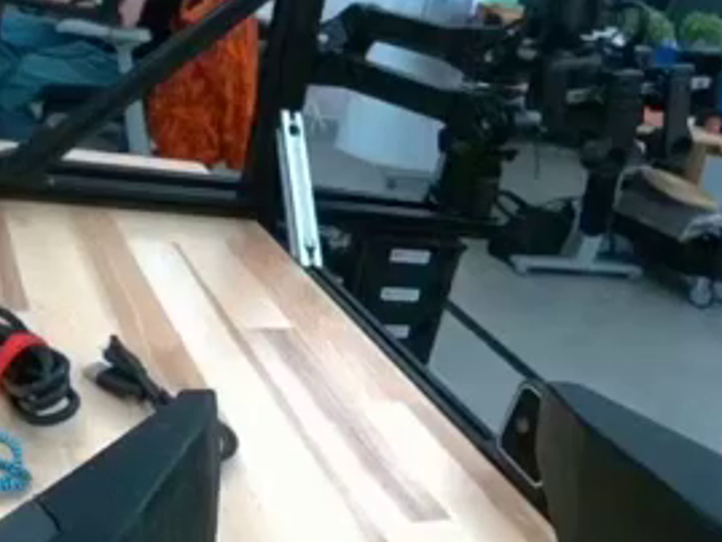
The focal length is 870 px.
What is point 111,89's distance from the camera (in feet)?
2.368

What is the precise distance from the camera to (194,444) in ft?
0.283

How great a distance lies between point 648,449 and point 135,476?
4.9cm

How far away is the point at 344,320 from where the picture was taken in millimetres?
646

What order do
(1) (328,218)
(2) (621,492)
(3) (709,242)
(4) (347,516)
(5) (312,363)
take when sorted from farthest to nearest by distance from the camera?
(3) (709,242) > (1) (328,218) > (5) (312,363) > (4) (347,516) > (2) (621,492)

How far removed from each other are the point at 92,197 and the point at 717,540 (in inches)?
28.85

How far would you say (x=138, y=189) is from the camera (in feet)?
2.524

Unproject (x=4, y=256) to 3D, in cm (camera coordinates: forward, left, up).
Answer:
(59.8, 25.3, 1.0)

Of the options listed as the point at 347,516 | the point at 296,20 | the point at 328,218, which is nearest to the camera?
the point at 347,516

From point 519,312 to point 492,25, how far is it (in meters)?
2.581

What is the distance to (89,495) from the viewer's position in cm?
7.3

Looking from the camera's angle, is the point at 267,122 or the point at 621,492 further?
the point at 267,122

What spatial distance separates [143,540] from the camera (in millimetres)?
70

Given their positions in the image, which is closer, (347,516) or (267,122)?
(347,516)

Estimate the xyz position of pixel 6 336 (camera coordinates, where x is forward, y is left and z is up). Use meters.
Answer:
(0.454, 0.191, -0.035)

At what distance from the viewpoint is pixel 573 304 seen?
365.2 cm

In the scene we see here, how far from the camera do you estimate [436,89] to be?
0.919 m

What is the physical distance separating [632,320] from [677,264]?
648mm

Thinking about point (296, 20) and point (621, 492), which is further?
point (296, 20)

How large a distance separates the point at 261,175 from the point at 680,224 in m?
3.613

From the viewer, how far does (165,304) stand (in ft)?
1.944

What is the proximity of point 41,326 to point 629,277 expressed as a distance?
12.984 ft

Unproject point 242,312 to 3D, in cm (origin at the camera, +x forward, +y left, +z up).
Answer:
(61.1, 8.5, -2.9)
